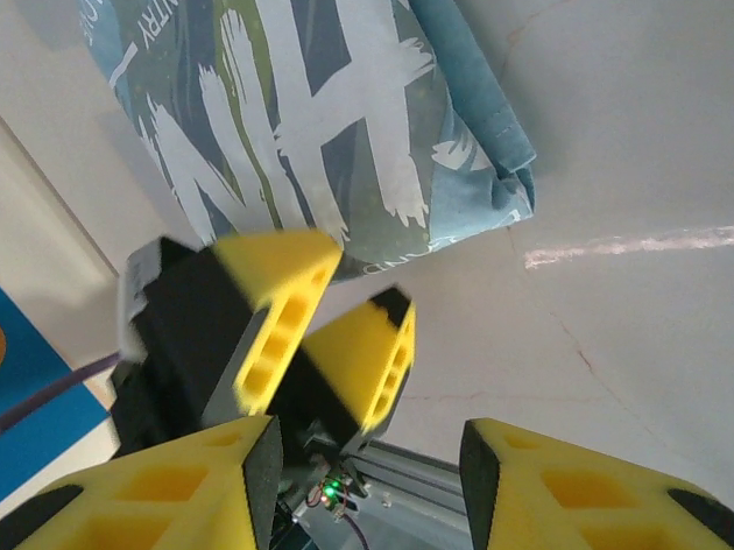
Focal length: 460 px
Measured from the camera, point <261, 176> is 21.1 cm away.
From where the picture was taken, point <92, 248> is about 71.4 cm away.
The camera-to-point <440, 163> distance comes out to 15.4 cm.
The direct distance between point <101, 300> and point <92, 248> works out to 8.3 cm.
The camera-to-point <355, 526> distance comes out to 62.0 cm.
